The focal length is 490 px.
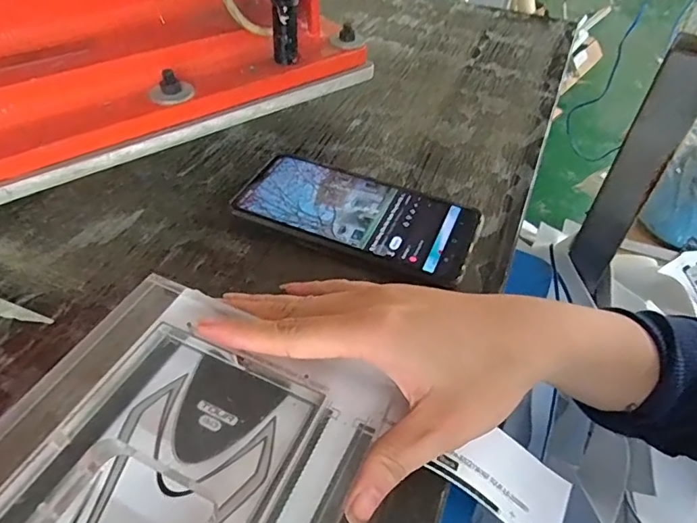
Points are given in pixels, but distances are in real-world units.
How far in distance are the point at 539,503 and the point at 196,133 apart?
0.994 feet

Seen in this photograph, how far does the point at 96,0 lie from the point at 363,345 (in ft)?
1.044

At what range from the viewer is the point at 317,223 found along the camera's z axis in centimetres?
32.7

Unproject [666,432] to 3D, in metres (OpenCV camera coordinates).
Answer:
(0.172, 0.093, 0.266)

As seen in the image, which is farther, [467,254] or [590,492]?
[590,492]

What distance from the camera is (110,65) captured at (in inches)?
12.77

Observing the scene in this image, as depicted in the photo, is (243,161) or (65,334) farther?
(243,161)

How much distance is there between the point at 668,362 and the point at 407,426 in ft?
0.490

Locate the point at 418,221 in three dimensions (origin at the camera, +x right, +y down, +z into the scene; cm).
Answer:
(4.7, -2.7, 33.1)

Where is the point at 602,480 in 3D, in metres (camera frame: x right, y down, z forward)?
(0.205, 0.177, 0.397)

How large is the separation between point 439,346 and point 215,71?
256mm

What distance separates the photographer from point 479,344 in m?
0.228

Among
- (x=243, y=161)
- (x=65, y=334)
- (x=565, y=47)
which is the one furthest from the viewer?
(x=565, y=47)

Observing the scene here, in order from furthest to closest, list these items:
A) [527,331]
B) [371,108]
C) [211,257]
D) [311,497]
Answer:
[371,108], [211,257], [527,331], [311,497]

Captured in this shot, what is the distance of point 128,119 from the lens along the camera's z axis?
322 mm

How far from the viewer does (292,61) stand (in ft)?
1.214

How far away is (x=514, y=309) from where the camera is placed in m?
0.245

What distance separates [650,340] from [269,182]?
0.257m

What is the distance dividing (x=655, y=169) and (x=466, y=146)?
0.486 feet

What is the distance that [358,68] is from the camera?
0.400 m

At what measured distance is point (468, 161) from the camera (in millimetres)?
402

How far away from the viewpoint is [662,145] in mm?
295
